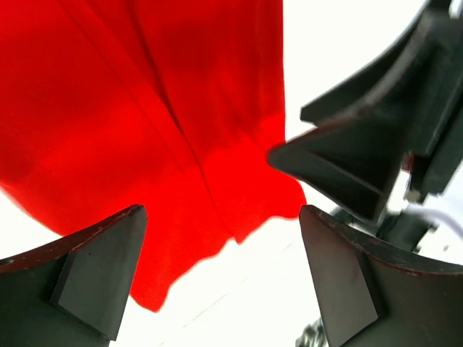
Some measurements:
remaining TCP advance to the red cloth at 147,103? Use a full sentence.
Along the gripper's pointing direction, the red cloth at 147,103 lies ahead of the fingertips by 7.6 centimeters.
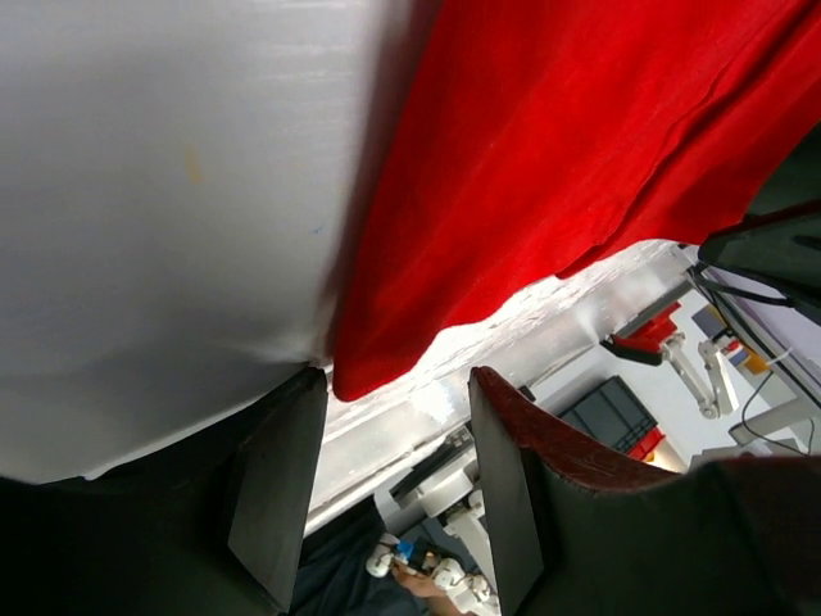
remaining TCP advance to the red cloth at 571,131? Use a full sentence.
Along the gripper's pointing direction, the red cloth at 571,131 lies ahead of the fingertips by 1.1 centimeters.
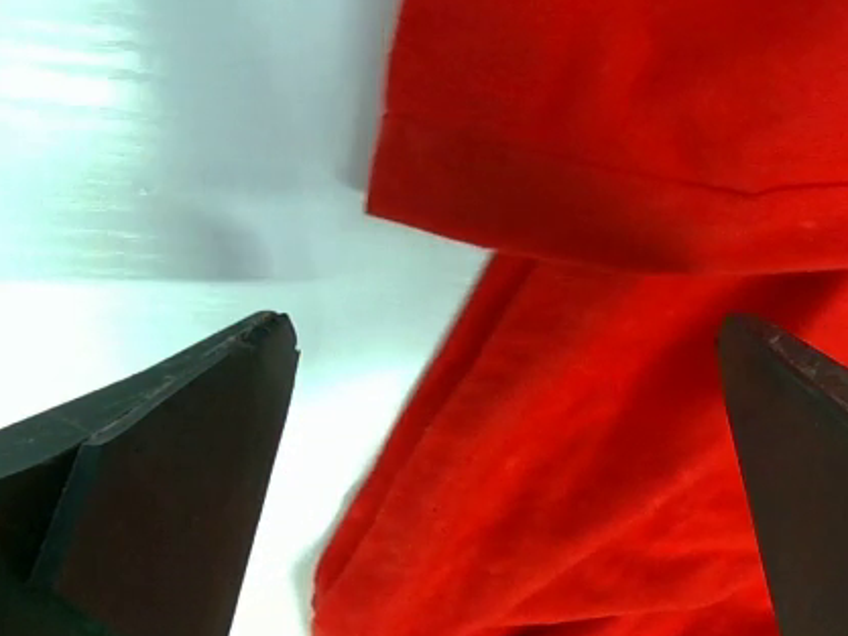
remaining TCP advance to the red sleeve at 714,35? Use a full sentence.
Along the gripper's pointing direction, the red sleeve at 714,35 lies ahead of the fingertips by 3.3 centimeters.
